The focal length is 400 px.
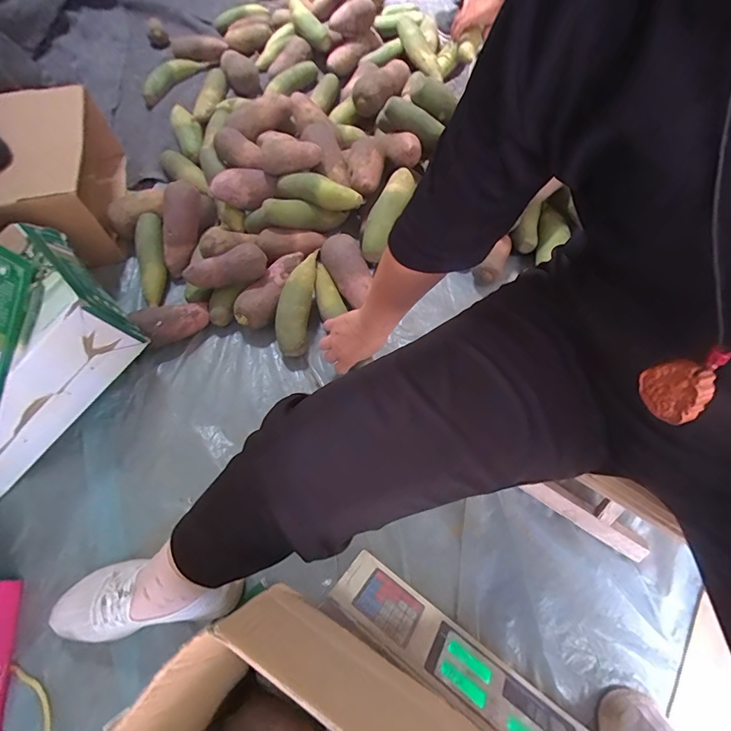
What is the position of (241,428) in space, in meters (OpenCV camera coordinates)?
(-0.210, 0.107, 0.683)

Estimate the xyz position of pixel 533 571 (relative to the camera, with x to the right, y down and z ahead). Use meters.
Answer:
(0.235, 0.288, 0.565)

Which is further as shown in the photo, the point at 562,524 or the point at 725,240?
the point at 562,524

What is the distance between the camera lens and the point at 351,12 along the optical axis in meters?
1.11

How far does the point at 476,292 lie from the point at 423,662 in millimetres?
606

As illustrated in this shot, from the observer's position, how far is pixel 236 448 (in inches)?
26.19

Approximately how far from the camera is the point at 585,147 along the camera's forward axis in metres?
0.21

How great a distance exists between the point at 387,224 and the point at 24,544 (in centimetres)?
76.6

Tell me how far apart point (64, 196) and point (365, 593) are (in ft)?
2.75

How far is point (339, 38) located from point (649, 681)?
1.47 m

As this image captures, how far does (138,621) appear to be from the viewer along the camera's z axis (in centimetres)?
48.4

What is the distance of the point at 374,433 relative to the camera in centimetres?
28.1

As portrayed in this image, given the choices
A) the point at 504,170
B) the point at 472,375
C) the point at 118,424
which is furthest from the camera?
the point at 118,424

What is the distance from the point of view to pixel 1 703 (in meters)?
0.50

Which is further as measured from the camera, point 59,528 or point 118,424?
point 118,424

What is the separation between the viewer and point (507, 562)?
1.882ft

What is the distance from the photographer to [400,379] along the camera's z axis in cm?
30.3

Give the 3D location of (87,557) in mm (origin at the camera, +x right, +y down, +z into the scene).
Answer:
(-407, 281, 592)

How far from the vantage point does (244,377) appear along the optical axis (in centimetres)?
72.8

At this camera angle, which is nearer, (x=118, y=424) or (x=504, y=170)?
(x=504, y=170)

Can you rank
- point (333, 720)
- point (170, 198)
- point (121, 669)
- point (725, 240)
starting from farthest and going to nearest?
point (170, 198) → point (121, 669) → point (333, 720) → point (725, 240)

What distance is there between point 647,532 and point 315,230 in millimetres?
776

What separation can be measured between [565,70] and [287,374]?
60.0 centimetres
